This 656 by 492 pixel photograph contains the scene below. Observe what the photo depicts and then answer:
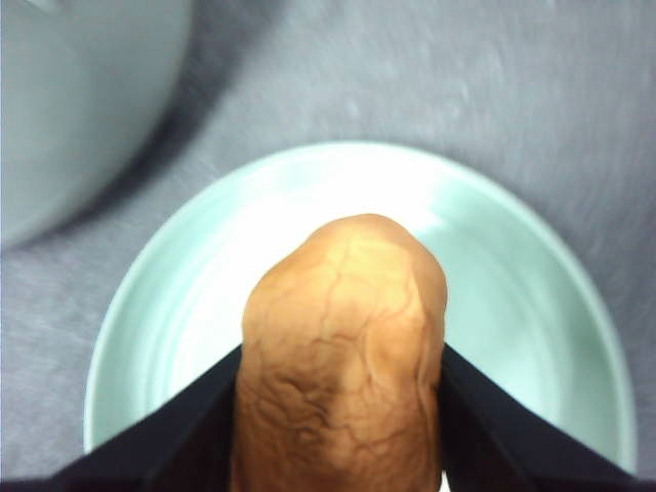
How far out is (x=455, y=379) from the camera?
3.97 inches

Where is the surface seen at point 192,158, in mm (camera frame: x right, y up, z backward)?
(-76, 46, -245)

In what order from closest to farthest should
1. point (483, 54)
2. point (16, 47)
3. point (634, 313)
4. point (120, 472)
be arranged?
point (120, 472)
point (16, 47)
point (634, 313)
point (483, 54)

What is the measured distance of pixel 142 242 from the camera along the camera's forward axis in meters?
0.24

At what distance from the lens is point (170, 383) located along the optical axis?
0.678 ft

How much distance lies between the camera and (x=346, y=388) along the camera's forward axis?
0.09 m

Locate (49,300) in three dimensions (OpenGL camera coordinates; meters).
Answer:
(-0.148, -0.029, -0.240)

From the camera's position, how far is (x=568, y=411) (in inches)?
6.57

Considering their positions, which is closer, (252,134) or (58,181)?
(58,181)

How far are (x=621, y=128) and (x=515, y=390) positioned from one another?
12.0 cm

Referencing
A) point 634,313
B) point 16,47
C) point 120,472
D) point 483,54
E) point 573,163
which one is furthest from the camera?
point 483,54

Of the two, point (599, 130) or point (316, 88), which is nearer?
point (599, 130)

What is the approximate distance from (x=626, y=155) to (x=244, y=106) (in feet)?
0.60

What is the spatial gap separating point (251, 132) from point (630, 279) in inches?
7.26

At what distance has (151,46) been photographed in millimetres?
206

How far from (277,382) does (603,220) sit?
163 mm

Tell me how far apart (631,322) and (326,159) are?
0.14 metres

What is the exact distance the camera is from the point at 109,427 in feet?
0.62

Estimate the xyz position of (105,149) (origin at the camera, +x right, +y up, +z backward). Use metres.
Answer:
(-0.104, 0.043, -0.209)

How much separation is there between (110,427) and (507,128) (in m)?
0.21

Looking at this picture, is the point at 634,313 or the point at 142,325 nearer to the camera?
the point at 634,313

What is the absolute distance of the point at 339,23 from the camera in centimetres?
24.8

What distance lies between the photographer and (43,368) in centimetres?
23.0
